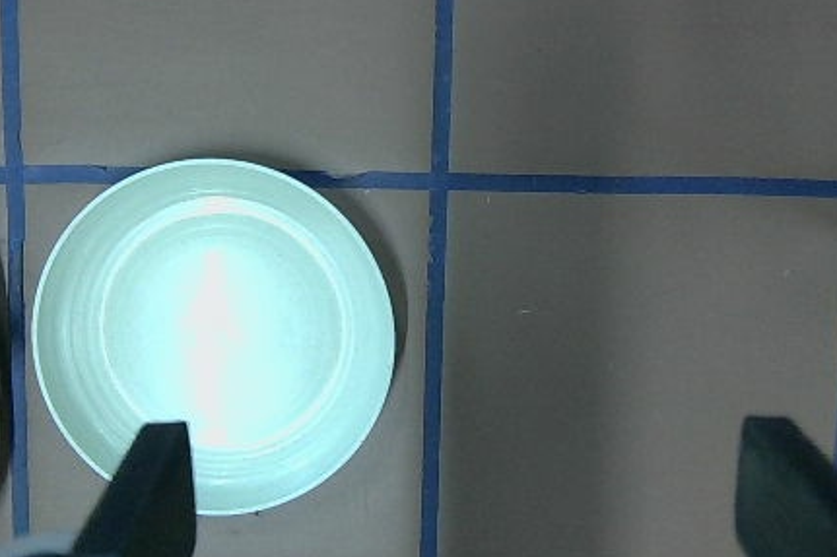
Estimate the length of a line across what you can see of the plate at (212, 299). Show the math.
Physical span ≈ 19.8 cm
Opposite edges: (45, 269), (385, 397)
Span in pixels = √((385 − 45)² + (397 − 269)²) = 363 px
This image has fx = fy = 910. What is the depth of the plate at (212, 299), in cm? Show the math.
Distance from the camera = focal length × physical span ÷ span in pixels = 910 × 19.8 ÷ 363 = 49.6 cm
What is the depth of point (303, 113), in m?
0.508
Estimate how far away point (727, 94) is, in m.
0.506
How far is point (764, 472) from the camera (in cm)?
13.4
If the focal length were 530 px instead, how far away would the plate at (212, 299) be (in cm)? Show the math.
Distance from the camera = focal length × physical span ÷ span in pixels = 530 × 19.8 ÷ 363 = 28.9 cm
